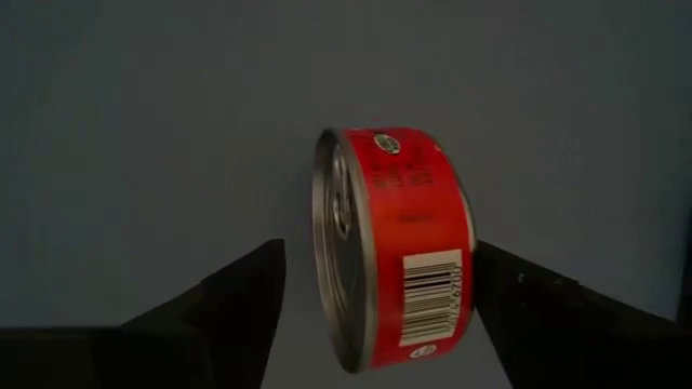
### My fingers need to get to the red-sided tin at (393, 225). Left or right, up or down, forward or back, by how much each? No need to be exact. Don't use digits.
Right: zero centimetres, up: two centimetres and back: two centimetres.

